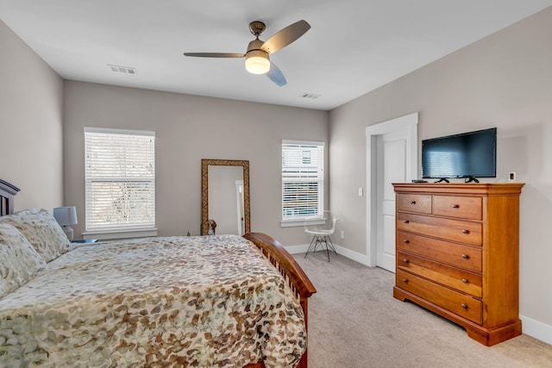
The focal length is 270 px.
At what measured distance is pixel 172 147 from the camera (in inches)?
168

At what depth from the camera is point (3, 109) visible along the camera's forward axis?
244 centimetres

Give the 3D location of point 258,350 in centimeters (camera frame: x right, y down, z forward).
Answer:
(-11, 99, 162)

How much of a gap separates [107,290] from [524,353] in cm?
304

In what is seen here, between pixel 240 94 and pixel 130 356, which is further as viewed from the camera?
pixel 240 94

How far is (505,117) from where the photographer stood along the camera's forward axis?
8.36 ft

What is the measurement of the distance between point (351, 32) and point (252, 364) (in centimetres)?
279

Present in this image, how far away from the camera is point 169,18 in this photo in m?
2.33

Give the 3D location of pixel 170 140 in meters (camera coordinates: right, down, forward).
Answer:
(-1.65, -0.67, 4.25)

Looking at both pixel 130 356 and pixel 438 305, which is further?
pixel 438 305

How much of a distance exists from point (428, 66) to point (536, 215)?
1962 mm

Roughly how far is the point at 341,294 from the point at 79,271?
2.65 m

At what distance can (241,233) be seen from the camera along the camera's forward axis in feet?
15.2

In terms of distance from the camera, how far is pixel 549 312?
7.39 feet

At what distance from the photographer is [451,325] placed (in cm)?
256

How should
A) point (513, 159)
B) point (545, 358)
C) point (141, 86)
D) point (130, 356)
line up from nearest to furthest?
1. point (130, 356)
2. point (545, 358)
3. point (513, 159)
4. point (141, 86)

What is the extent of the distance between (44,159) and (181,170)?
1663 mm

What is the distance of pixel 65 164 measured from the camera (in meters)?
3.75

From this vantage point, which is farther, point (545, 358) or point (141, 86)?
point (141, 86)

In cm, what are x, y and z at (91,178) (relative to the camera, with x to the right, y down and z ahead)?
(-262, -7, 387)

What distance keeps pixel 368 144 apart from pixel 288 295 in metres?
3.21

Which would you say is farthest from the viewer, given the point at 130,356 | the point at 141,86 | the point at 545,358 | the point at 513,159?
the point at 141,86

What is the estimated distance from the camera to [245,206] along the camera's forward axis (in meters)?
4.66
